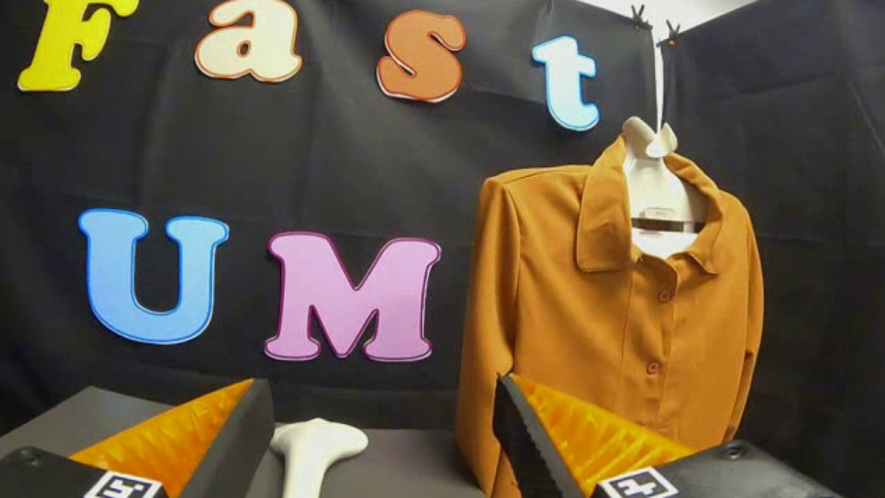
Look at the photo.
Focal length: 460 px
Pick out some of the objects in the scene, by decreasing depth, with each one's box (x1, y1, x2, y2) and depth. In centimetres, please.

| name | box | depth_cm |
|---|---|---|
| purple letter M | [265, 232, 442, 361] | 89.0 |
| blue letter U | [78, 209, 229, 345] | 78.8 |
| white clothes hanger | [622, 116, 708, 258] | 46.7 |

